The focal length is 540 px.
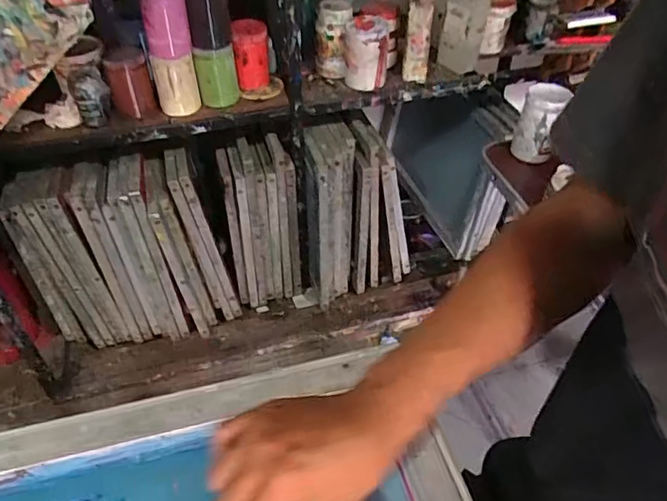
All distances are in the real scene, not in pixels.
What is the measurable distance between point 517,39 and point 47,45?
1.300 meters

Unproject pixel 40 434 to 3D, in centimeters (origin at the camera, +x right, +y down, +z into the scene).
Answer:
(-25.5, 16.0, 46.6)

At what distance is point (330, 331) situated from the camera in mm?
1684

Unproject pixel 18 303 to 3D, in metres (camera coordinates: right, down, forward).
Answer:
(-0.899, 0.151, 1.531)

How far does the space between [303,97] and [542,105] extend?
1.897 ft

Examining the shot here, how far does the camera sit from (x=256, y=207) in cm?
146.9

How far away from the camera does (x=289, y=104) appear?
4.477ft

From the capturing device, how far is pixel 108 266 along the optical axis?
139.1 cm

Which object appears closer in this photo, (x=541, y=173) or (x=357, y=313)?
(x=541, y=173)

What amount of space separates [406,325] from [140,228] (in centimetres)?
87.4

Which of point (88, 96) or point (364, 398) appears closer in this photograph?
point (364, 398)

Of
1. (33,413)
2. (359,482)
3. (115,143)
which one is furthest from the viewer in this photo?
(33,413)

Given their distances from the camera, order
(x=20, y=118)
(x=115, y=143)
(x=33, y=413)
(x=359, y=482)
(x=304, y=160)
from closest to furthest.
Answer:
(x=359, y=482) < (x=20, y=118) < (x=115, y=143) < (x=304, y=160) < (x=33, y=413)

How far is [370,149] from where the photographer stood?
4.589 ft

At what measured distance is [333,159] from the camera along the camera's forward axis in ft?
4.580

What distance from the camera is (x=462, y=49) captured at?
4.649 feet

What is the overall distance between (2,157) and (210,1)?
1.981ft

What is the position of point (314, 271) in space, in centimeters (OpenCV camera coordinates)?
(-6.3, 6.8, 174.7)

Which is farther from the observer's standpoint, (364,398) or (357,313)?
(357,313)

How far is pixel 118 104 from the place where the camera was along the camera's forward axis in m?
1.246

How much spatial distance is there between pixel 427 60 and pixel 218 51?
20.58 inches

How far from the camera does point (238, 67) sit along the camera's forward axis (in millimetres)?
1333

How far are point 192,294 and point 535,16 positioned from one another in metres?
1.294
